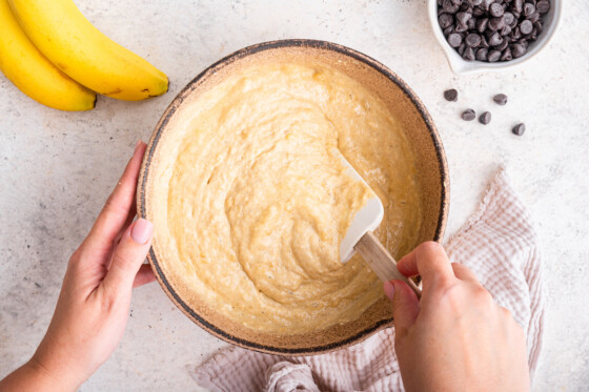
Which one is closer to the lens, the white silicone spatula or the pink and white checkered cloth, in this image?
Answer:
The white silicone spatula.
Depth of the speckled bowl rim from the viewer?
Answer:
Approximately 44.7 centimeters.
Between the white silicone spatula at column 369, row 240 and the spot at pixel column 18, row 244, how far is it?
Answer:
Approximately 29.0 centimeters.
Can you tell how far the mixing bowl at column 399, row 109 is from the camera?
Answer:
Approximately 49.6 centimeters.
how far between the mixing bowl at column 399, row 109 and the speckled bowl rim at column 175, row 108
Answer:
Approximately 16.3 centimeters.
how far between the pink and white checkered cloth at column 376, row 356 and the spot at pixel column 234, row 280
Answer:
Approximately 14.6 centimeters.
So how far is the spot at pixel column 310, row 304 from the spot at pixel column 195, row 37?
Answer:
Approximately 23.4 centimeters.
